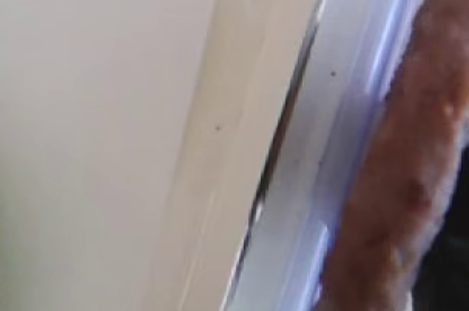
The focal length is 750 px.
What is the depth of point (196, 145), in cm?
22.1
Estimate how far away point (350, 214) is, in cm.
13.6
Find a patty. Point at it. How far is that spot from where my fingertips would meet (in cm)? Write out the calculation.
Where the fingertips would meet: at (208, 288), depth ≈ 12.2 cm
Patty: at (403, 187), depth ≈ 13.0 cm
Ahead = object depth - fingertip depth = 13.0 - 12.2 = 0.8 cm
Right of the fingertips ≈ 3.4 cm
Down from the fingertips ≈ -1.6 cm
Straight-line distance = √(ahead² + right² + down²) = √(0.8² + 3.4² + (-1.6)²) = 3.8 cm
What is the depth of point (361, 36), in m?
0.220
